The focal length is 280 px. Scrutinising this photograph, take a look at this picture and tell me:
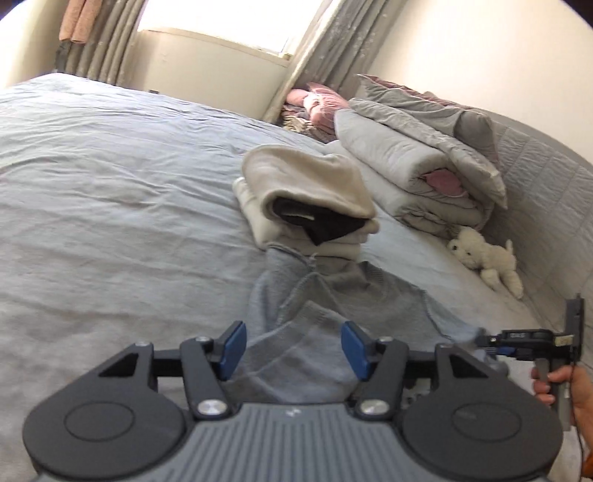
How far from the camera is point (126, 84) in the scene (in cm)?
156.8

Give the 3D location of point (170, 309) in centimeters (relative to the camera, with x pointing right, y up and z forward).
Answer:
(-10.0, -4.0, 20.9)

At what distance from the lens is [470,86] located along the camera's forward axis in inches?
44.55

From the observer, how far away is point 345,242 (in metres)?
0.403

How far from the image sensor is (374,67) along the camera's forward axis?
1978mm

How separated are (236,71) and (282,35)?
58.2cm

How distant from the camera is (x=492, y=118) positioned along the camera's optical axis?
3.228 feet

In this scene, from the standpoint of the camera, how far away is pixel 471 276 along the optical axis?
0.645m

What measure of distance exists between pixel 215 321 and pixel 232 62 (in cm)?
232.7

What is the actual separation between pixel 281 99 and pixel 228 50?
0.631m

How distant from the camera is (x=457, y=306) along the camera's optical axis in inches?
18.42

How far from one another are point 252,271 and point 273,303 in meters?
0.056

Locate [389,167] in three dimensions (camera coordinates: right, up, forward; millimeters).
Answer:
(294, 285, 770)

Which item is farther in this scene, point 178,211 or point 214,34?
point 214,34

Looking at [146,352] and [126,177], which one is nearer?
[146,352]

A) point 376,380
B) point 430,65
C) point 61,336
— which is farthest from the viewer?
point 430,65

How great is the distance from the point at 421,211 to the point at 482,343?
1.654 ft

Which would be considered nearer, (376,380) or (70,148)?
(376,380)

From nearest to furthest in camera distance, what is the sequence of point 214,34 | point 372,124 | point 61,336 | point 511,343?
point 61,336 → point 511,343 → point 372,124 → point 214,34

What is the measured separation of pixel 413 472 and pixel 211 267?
0.261 meters

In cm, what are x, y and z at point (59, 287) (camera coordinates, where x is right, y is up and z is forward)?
(-19.0, -2.2, 16.6)

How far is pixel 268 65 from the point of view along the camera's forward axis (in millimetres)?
1882

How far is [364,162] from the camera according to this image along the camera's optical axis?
2.945ft
